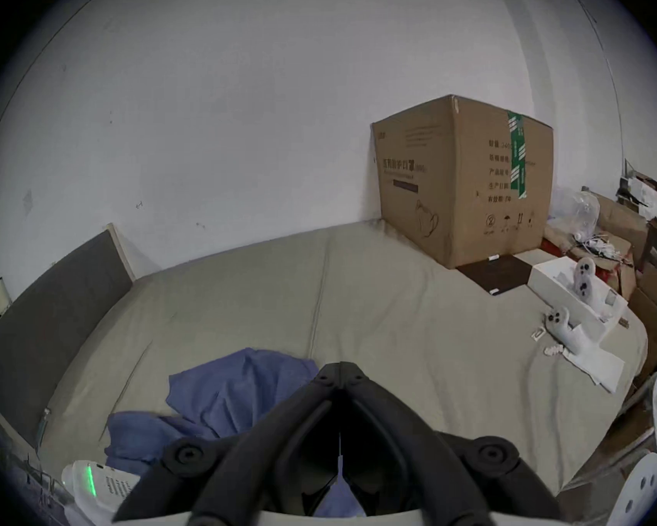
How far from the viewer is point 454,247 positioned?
0.56 meters

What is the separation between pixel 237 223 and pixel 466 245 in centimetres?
98.4

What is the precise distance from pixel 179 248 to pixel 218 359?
87.5 centimetres

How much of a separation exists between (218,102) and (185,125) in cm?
18.8

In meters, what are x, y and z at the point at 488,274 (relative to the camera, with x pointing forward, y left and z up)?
(0.522, -0.464, -0.029)

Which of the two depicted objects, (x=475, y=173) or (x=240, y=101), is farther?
(x=240, y=101)

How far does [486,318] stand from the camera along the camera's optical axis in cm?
38.5

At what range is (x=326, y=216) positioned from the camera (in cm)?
108.9

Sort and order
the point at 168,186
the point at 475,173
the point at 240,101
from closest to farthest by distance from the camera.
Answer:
the point at 475,173 < the point at 240,101 < the point at 168,186

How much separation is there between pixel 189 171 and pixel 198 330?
0.79 metres

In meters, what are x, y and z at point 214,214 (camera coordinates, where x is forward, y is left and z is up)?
(0.981, 0.563, 0.245)

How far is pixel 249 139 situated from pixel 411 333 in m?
1.00

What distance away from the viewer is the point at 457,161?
17.83 inches

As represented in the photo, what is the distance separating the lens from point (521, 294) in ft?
1.37

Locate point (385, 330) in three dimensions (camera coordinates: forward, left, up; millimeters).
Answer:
(423, -116, -137)

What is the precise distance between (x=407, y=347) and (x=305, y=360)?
7.62 inches

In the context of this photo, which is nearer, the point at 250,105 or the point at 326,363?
the point at 326,363

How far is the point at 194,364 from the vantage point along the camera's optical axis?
0.40 metres

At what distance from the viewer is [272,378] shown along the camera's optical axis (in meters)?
0.34

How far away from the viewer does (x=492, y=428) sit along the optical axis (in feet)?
0.62

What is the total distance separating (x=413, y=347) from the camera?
36.8 centimetres

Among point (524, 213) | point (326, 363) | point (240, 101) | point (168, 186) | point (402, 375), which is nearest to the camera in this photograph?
point (402, 375)

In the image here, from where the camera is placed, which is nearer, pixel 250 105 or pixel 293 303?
pixel 293 303
